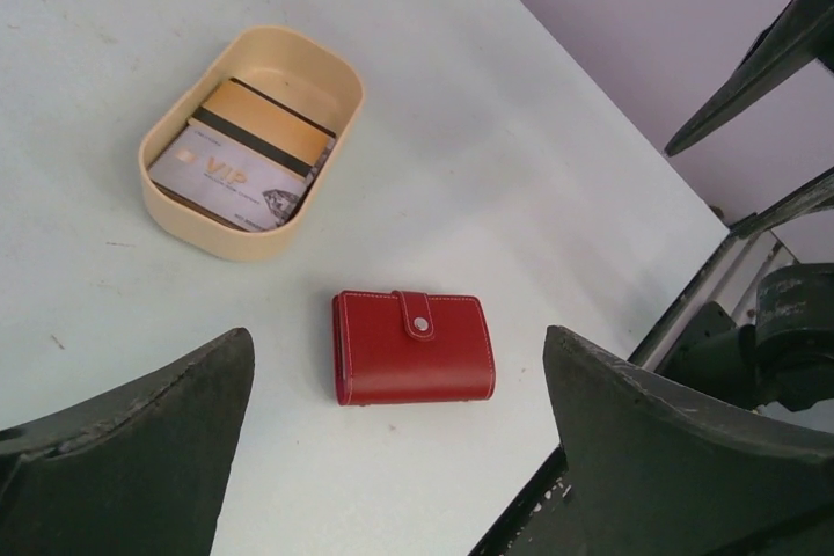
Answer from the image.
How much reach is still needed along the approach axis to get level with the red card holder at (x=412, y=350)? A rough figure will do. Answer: approx. 9 cm
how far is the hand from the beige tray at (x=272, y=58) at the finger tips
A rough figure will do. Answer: approx. 33 cm
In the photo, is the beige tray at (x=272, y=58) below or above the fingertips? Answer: above
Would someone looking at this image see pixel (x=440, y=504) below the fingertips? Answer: yes
